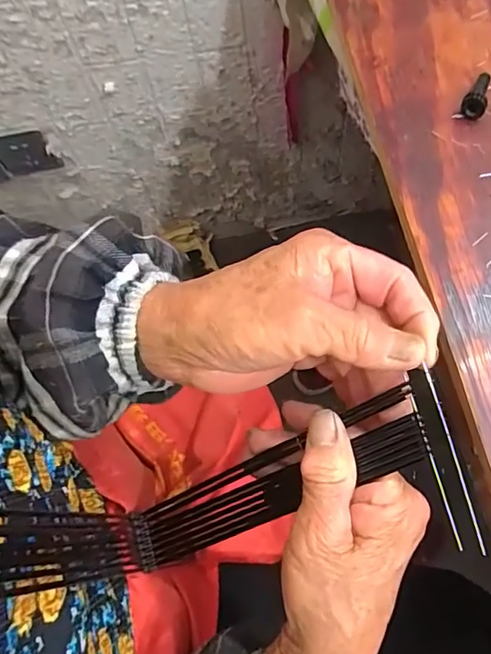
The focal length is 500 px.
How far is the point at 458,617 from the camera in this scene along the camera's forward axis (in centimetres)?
45.7

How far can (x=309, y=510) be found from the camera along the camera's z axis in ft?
0.719

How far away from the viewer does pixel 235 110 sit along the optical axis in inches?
35.43

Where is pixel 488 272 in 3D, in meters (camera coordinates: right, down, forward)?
(0.167, -0.036, 0.318)

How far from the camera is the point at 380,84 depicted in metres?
0.384

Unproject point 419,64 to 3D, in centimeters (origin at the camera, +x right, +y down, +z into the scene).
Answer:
(14.1, -20.5, 38.9)

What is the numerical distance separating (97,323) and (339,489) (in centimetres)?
13.3

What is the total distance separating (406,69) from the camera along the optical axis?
0.389m

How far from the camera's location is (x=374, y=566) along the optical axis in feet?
0.679

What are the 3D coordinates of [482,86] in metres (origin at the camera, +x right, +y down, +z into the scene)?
(0.181, -0.179, 0.362)

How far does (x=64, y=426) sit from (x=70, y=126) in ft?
2.435

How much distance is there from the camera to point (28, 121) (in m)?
0.866

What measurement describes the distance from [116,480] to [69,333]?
0.514 feet

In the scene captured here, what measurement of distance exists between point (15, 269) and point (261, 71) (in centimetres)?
69.3

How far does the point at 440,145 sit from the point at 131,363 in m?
0.271

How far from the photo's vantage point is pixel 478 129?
0.360 meters

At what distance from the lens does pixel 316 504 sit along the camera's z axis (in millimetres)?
219
